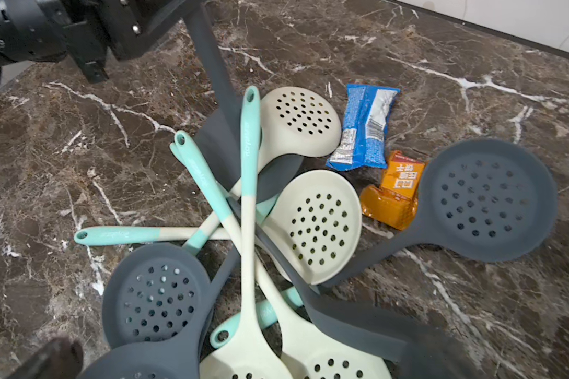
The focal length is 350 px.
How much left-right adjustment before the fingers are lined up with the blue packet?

That's 14.2 centimetres right.

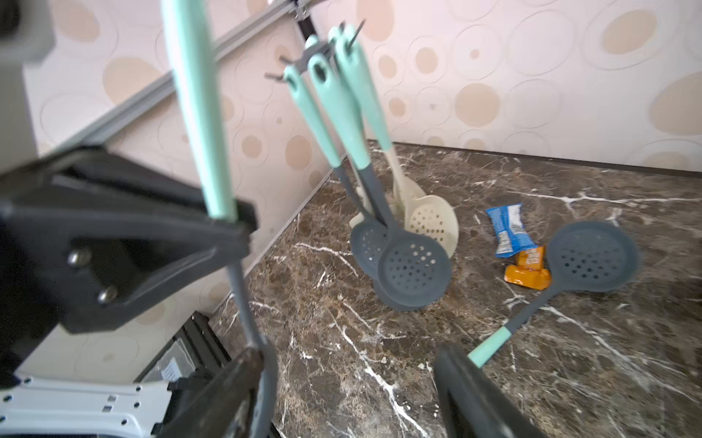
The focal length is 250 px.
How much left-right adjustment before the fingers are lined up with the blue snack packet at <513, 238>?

That's 28.4 centimetres right.

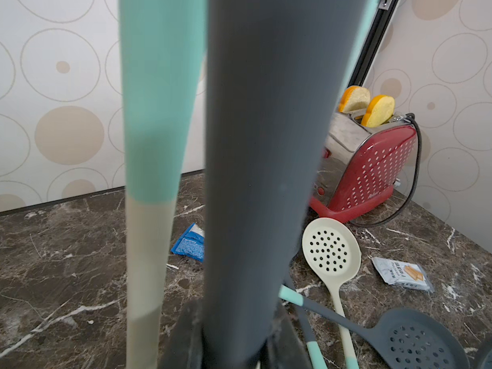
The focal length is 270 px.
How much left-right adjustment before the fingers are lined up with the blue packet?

That's 6.4 centimetres left.

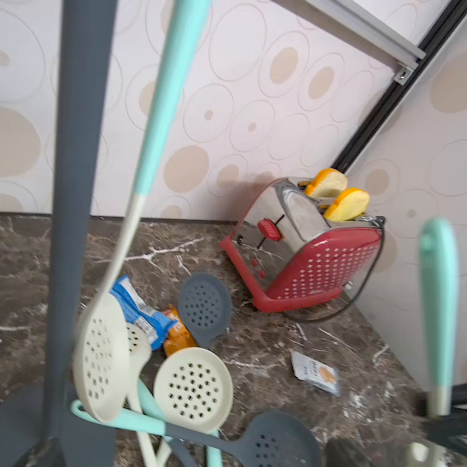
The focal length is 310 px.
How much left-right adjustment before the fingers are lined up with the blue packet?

That's 7.4 centimetres left.

